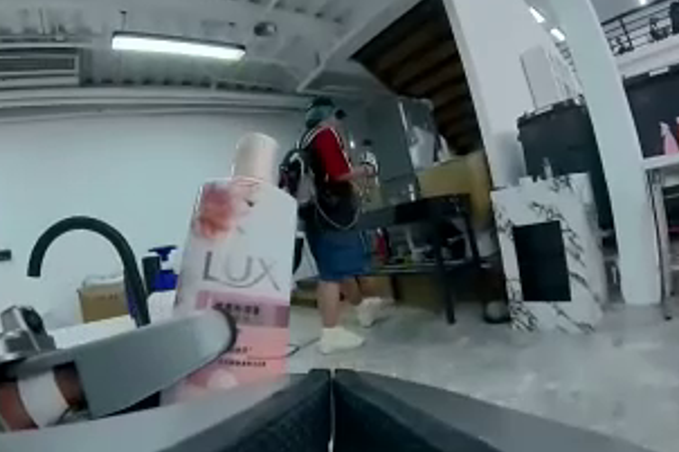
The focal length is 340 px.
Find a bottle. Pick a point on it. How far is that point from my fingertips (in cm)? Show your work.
Where the fingertips would meet: pixel (309, 365), depth ≈ 10.7 cm
Bottle: pixel (239, 248), depth ≈ 17.9 cm
Ahead = object depth − fingertip depth = 17.9 − 10.7 = 7.2 cm
Right of the fingertips ≈ -4.2 cm
Down from the fingertips ≈ -3.0 cm
Straight-line distance = √(ahead² + right² + down²) = √(7.2² + (-4.2)² + (-3.0)²) = 8.9 cm
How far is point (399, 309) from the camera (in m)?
2.772
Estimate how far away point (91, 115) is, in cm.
327.6
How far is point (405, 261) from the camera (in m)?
2.868
